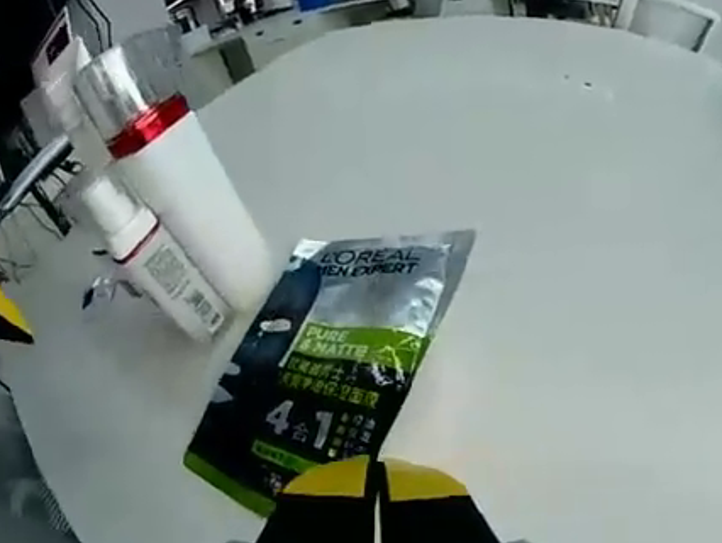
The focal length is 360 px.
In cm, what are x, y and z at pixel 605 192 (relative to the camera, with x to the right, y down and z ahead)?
(16.8, -5.9, 20.3)

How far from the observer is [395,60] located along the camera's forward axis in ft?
1.709

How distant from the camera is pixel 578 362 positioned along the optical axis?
136 millimetres

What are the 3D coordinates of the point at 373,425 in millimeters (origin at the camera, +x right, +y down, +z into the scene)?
(5, 63, 137)

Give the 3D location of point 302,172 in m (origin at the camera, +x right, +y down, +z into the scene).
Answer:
(-0.053, -0.089, 0.311)

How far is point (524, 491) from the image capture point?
0.108 meters

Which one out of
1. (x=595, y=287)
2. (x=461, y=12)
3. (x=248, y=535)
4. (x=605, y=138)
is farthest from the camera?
(x=461, y=12)

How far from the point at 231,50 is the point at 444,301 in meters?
3.704

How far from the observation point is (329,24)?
7.167ft

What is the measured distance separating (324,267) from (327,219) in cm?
5.4

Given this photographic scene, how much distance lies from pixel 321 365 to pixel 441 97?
0.329 meters

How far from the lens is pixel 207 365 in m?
0.191

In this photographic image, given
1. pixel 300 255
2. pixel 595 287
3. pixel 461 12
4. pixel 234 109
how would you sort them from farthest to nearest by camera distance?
pixel 461 12
pixel 234 109
pixel 300 255
pixel 595 287

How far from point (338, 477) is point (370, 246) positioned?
14.3 cm

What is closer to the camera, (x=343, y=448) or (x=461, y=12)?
(x=343, y=448)

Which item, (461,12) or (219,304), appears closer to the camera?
(219,304)

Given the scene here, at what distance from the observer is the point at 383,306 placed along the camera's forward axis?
17.5 centimetres

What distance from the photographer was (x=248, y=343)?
0.189 m

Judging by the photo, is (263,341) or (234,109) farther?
(234,109)

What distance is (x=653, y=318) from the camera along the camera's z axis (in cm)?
13.6

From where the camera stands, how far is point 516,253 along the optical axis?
0.187 meters

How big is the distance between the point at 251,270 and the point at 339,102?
0.310 meters

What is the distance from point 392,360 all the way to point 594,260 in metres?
0.127
